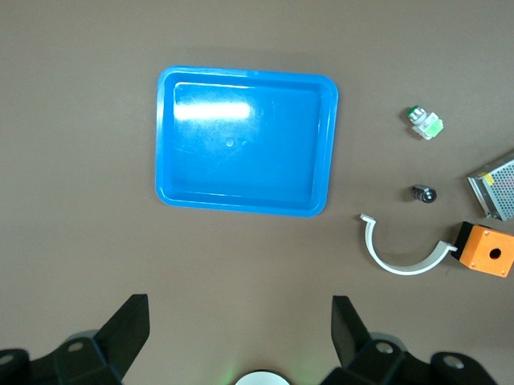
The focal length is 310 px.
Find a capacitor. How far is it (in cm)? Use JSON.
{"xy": [422, 192], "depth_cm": 57.3}
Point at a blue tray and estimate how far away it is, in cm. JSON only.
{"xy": [245, 136], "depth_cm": 61.0}
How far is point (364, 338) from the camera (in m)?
0.115
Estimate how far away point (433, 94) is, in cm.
57.9
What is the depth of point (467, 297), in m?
0.651
